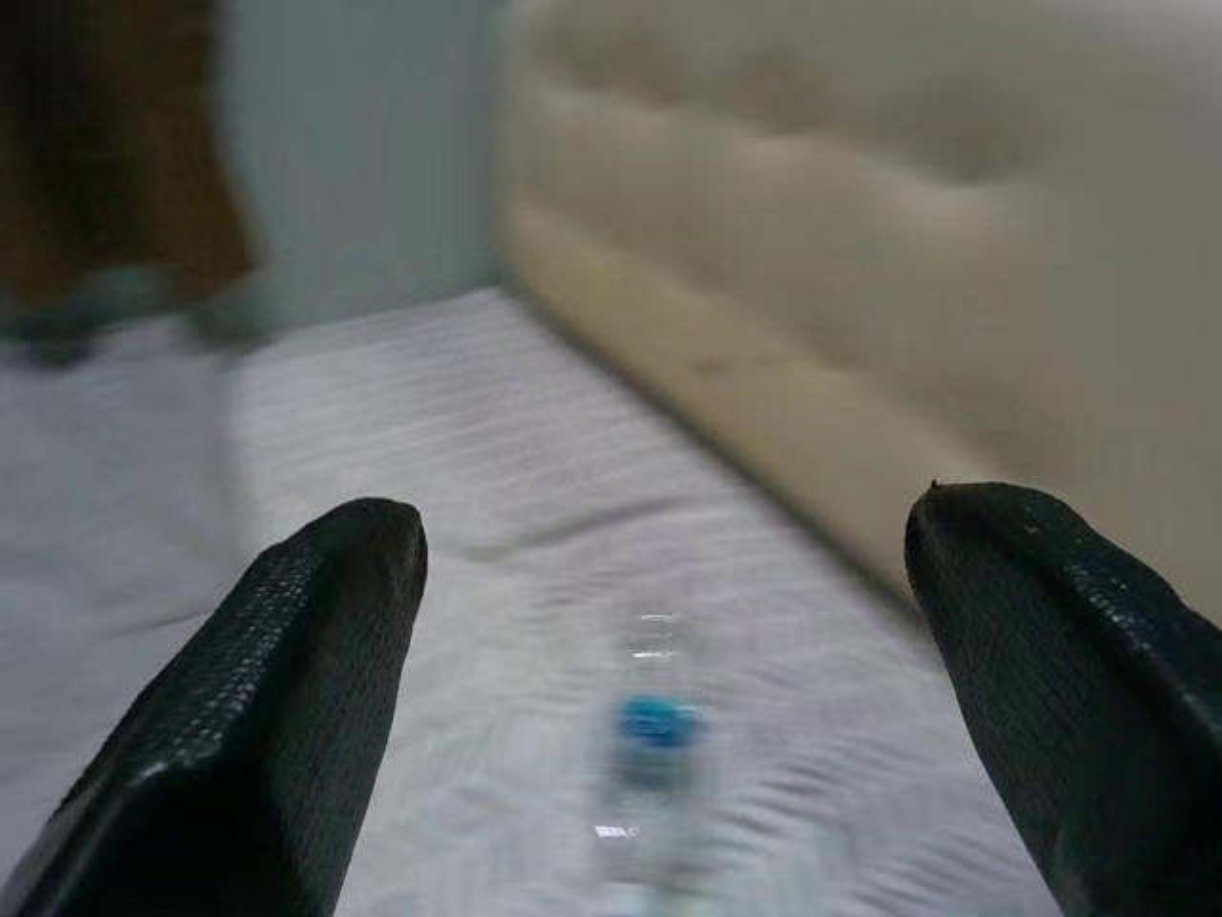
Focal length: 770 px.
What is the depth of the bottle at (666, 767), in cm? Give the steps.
Physical size ≈ 6.6 cm
Opposite edges: (603, 759), (704, 772)
Apparent size = √((704 - 603)² + (772 - 759)²) = 102 px
Depth = focal length · physical size / apparent size = 770 · 6.6 / 102 = 49.8 cm
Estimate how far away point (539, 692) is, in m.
0.548
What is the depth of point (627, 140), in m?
0.783
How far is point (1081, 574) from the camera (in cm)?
7.0
